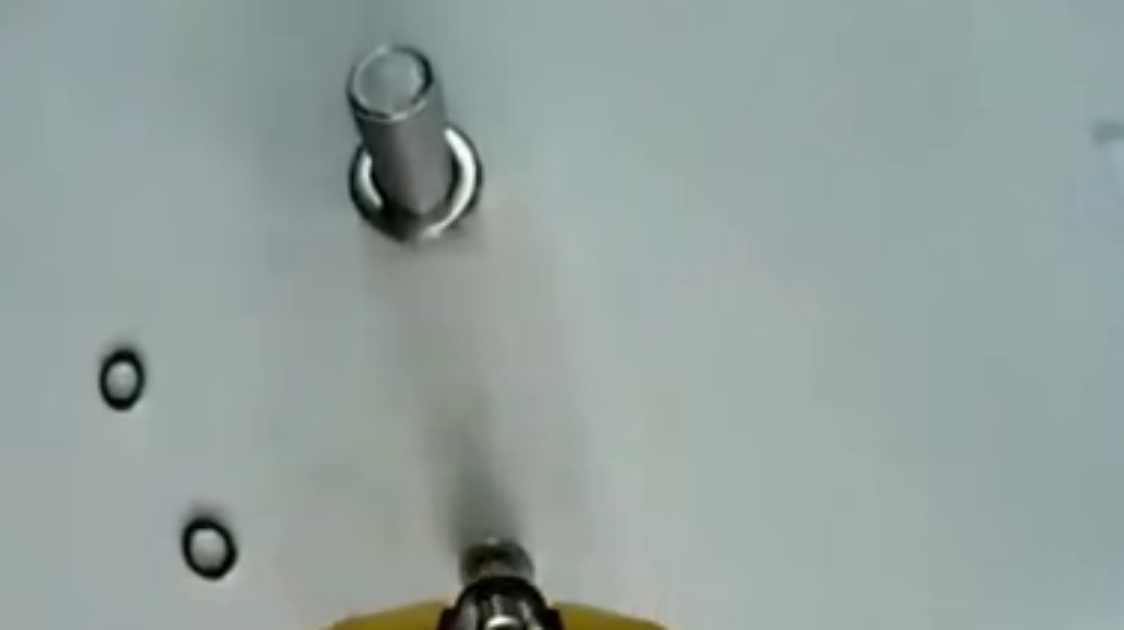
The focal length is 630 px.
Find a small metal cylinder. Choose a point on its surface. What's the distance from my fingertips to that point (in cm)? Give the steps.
Where the fingertips would meet: pixel (492, 624), depth ≈ 12.5 cm
Small metal cylinder: pixel (396, 99), depth ≈ 11.6 cm
Forward = object depth - fingertip depth = 11.6 - 12.5 = -0.9 cm
Right of the fingertips ≈ -1.9 cm
Down from the fingertips ≈ -10.7 cm
Straight-line distance = √(forward² + right² + down²) = √((-0.9)² + (-1.9)² + (-10.7)²) = 10.9 cm
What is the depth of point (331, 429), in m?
0.17
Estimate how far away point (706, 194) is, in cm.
18.0
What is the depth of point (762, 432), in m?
0.17
